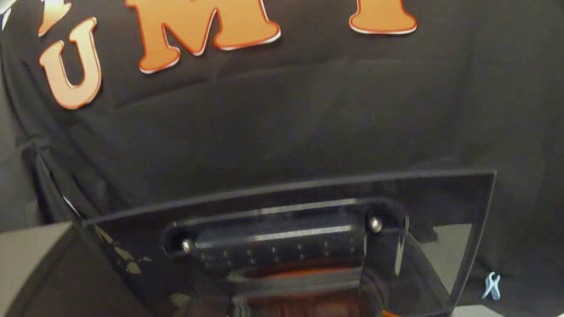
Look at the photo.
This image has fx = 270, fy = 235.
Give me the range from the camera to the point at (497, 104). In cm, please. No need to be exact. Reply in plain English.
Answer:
In camera coordinates, the point at (497, 104) has a depth of 65 centimeters.
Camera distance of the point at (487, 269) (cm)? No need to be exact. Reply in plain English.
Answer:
The range from the camera to the point at (487, 269) is 83 centimeters.
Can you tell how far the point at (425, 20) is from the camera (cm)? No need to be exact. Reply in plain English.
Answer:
Measured from the camera, the point at (425, 20) is 59 centimeters away.
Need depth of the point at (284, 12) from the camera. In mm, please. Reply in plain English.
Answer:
Relative to the camera, the point at (284, 12) sits at a depth of 612 millimeters.
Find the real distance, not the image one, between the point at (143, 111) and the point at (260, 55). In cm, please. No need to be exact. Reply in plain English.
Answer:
Measured point to point, the point at (143, 111) and the point at (260, 55) are 38 centimeters apart.
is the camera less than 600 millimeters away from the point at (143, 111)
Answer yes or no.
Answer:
No
